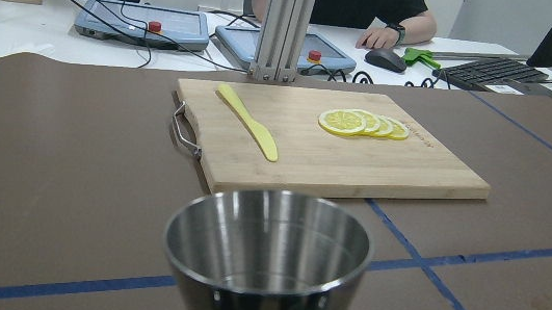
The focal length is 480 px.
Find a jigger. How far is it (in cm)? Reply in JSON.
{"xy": [268, 263], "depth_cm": 14.5}
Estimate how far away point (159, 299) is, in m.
0.347
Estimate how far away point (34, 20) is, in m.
1.088
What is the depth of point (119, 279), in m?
0.355
